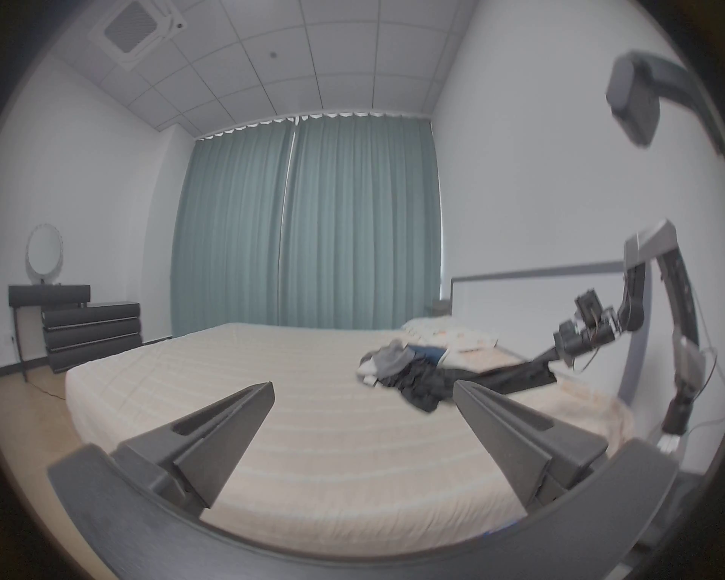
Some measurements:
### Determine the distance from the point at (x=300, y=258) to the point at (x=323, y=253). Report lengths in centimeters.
About 24 cm.

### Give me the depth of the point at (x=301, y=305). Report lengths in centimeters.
About 197 cm.

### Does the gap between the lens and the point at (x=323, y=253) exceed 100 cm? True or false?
True.

